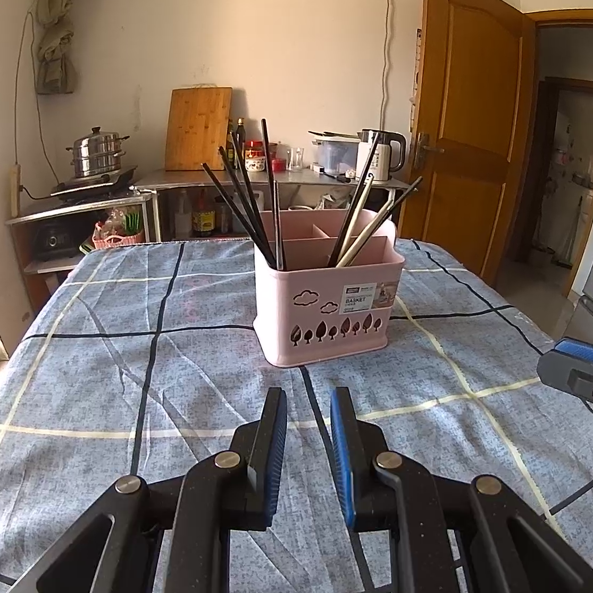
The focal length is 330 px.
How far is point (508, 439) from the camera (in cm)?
26.2
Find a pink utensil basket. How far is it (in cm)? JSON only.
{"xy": [316, 312], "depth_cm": 32.8}
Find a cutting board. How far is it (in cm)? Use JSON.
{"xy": [198, 118], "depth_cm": 133.0}
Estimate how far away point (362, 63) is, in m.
1.368
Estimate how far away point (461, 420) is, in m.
0.285
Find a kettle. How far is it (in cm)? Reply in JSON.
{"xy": [382, 161], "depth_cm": 125.8}
